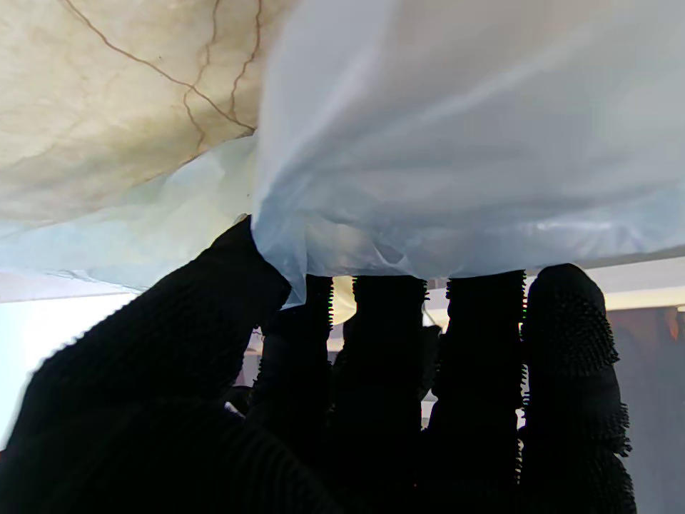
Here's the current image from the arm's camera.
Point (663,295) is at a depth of 40.6cm.
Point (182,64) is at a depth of 13.2cm.
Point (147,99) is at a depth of 15.0cm.
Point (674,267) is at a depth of 40.4cm.
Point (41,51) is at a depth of 12.0cm.
